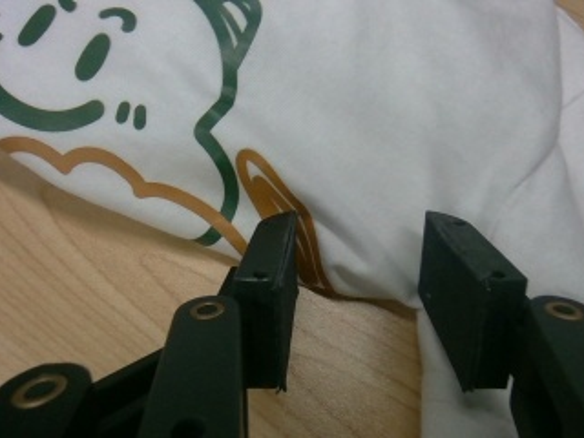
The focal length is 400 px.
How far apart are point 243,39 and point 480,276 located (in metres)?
0.072

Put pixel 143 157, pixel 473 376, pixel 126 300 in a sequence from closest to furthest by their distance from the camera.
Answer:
pixel 473 376, pixel 143 157, pixel 126 300

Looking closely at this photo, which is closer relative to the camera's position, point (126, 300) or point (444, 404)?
point (444, 404)

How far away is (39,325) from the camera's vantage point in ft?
0.356

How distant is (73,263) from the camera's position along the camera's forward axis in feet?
0.380

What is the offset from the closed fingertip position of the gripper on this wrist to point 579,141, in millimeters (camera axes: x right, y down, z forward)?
(70, -30, 3)

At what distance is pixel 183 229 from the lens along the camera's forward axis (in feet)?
0.309

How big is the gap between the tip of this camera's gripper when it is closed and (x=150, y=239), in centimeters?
6.0

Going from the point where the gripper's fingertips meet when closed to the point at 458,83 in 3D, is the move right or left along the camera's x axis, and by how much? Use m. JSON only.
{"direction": "right", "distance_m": 0.024}

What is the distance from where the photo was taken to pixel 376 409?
3.88 inches

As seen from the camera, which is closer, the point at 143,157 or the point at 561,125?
the point at 143,157

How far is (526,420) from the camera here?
6.4cm

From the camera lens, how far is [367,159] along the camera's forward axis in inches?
3.66

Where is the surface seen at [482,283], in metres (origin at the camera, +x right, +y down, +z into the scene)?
(0.033, 0.011, 0.066)

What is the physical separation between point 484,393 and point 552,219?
4.7cm

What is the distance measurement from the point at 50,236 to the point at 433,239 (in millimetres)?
105

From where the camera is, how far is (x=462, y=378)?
0.073 meters

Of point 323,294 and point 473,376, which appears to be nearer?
point 473,376

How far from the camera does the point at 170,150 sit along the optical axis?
0.090 metres

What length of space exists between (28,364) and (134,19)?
0.088 m

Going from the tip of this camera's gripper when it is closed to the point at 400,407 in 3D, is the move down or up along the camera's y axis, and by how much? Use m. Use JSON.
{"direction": "down", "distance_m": 0.042}

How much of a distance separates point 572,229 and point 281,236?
0.074m

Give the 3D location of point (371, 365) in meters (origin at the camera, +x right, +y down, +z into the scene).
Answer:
(0.021, 0.039, 0.103)

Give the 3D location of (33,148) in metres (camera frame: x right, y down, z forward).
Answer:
(-0.056, -0.015, 0.092)

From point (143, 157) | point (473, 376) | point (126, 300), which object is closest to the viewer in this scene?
point (473, 376)

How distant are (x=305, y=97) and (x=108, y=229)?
70mm

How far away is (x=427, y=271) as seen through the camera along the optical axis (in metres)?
0.087
